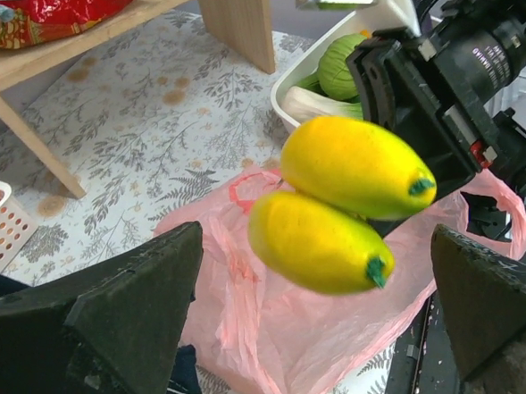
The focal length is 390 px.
Along the camera's viewing axis, the bag located at 281,338 is 16 inches out.
The picture puts the lemon located at 313,242 at a depth of 5 inches.
